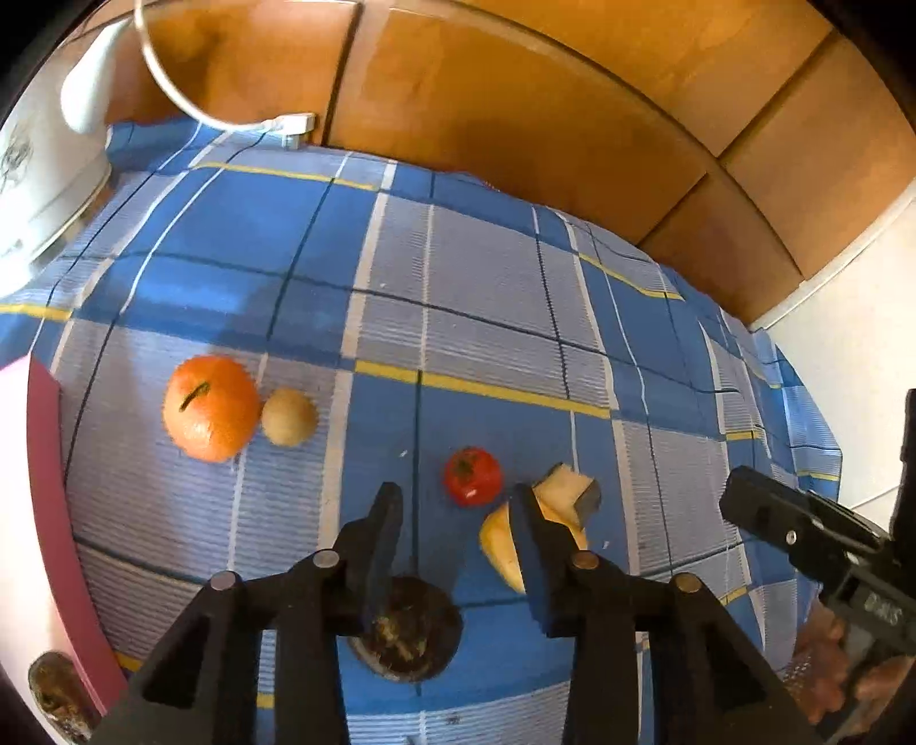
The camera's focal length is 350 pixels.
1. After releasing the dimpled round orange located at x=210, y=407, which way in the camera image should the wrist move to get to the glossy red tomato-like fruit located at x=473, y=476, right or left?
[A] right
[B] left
A
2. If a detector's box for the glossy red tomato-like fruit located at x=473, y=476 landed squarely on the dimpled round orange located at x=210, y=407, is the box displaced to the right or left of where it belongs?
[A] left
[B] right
A
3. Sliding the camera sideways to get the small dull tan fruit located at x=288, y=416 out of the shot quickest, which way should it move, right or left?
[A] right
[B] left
A
